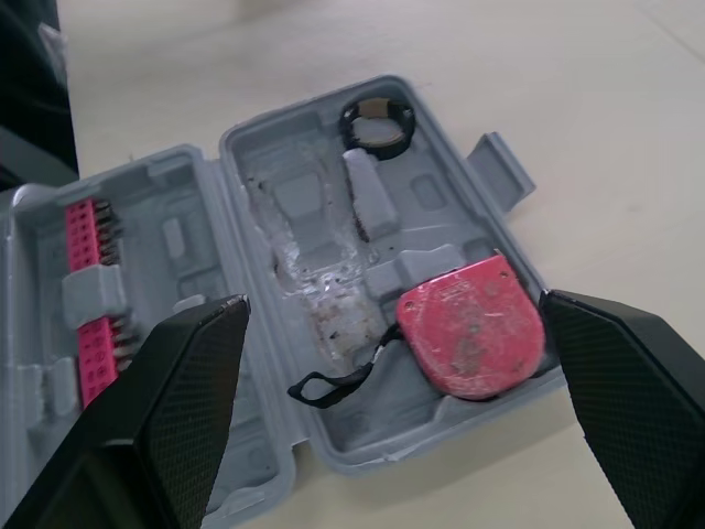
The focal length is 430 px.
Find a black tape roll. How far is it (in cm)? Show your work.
Location: (378, 107)
Opposite edges: (341, 117), (411, 136)
Apparent span = sqrt((411 - 341)**2 + (136 - 117)**2) = 73 px
True span ~ 4.4 cm
Distance = focal length * true span / apparent span = 430 * 4.4 / 73 = 25.9 cm
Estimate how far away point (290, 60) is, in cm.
32.8
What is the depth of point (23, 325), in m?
0.216
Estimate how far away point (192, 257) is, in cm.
23.7
